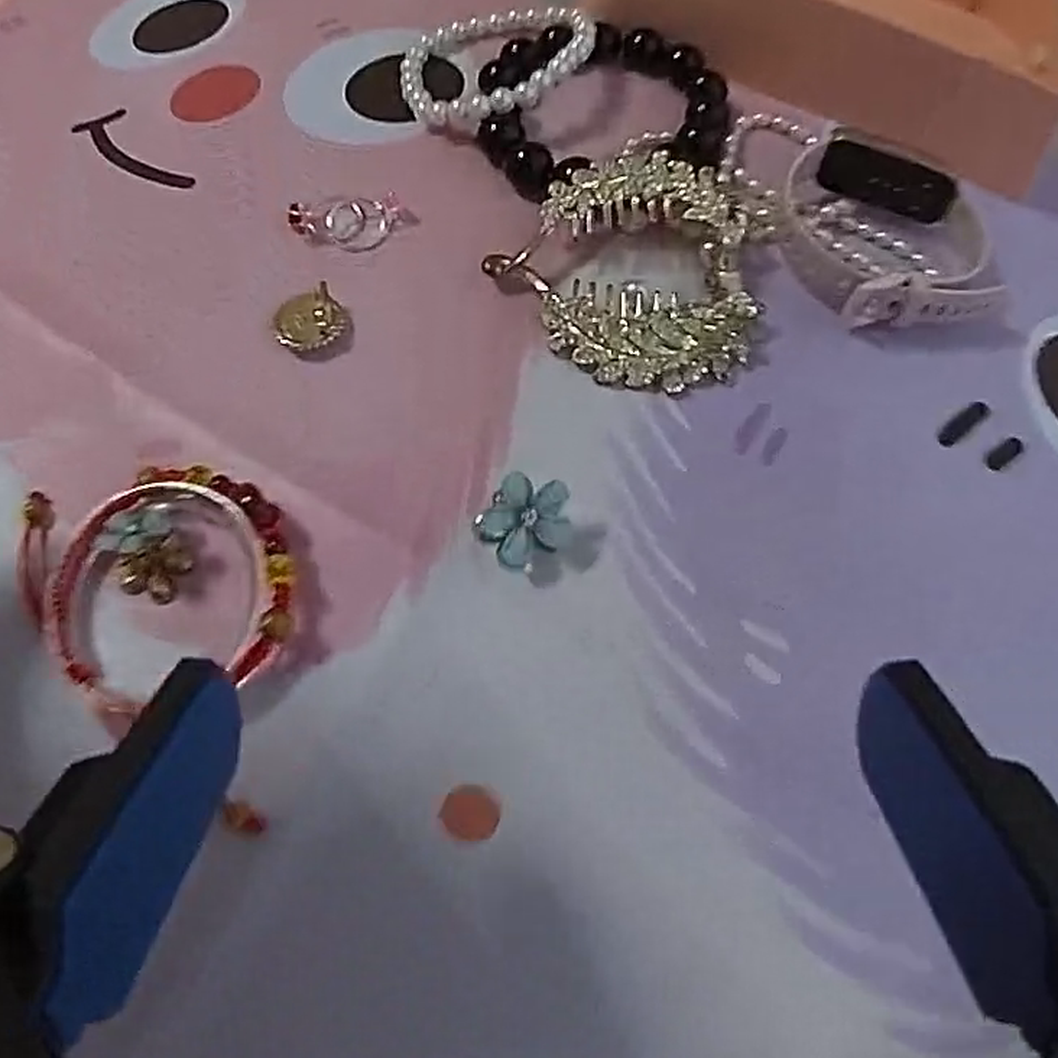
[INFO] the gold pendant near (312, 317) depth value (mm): 232
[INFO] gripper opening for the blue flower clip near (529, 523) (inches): 0.8
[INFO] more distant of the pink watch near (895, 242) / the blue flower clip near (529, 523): pink watch
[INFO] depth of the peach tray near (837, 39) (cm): 26.2
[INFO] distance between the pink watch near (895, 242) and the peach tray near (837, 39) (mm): 72
